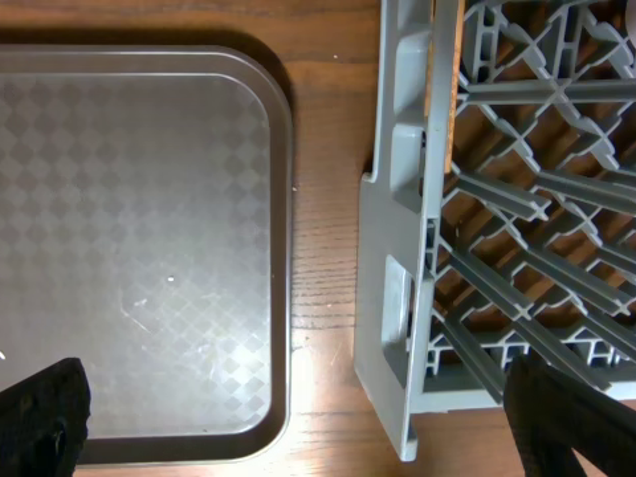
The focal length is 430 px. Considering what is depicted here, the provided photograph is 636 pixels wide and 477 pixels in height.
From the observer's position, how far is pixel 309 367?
335 mm

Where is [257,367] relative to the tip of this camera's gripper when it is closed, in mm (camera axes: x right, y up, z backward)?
(-39, -64, -232)

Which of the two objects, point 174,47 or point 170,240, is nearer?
point 174,47

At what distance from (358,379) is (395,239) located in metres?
0.158

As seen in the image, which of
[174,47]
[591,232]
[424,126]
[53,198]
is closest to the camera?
[424,126]

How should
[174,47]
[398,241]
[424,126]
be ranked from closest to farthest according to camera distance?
[424,126], [398,241], [174,47]

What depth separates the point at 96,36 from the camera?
0.243 m

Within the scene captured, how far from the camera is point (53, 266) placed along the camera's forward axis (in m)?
0.282

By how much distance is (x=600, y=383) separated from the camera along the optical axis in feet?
1.054

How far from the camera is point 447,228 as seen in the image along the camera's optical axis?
30.2 centimetres

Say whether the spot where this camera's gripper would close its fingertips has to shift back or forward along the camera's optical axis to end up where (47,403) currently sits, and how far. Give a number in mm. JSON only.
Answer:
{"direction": "back", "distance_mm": 18}

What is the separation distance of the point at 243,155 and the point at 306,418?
0.709ft

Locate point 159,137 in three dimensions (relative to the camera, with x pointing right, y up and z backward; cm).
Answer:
(-10.1, 6.4, -26.5)

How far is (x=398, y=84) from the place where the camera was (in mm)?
212

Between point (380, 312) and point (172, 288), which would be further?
point (172, 288)

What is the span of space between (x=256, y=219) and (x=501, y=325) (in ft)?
0.653

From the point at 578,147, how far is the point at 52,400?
308mm

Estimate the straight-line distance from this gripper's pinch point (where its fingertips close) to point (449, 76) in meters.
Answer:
0.143

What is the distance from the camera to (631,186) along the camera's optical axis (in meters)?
0.279

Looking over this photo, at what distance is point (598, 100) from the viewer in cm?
26.3

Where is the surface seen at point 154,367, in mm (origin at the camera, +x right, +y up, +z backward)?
(-124, -98, -316)

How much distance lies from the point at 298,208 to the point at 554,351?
0.196 m

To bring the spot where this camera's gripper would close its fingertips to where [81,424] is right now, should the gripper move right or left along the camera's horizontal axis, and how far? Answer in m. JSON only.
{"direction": "left", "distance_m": 0.045}

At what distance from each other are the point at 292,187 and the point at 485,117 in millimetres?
130

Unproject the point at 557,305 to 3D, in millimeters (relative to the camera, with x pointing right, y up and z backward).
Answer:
(170, -48, -318)

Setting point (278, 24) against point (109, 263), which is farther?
point (109, 263)

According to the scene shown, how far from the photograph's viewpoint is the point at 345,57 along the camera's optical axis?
10.53 inches
